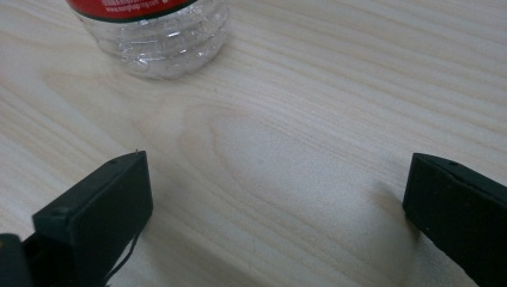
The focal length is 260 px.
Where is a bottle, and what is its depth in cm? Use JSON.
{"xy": [163, 36], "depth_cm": 9.7}
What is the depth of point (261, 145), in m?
0.107
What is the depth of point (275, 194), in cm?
9.8
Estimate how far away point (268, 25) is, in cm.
14.0
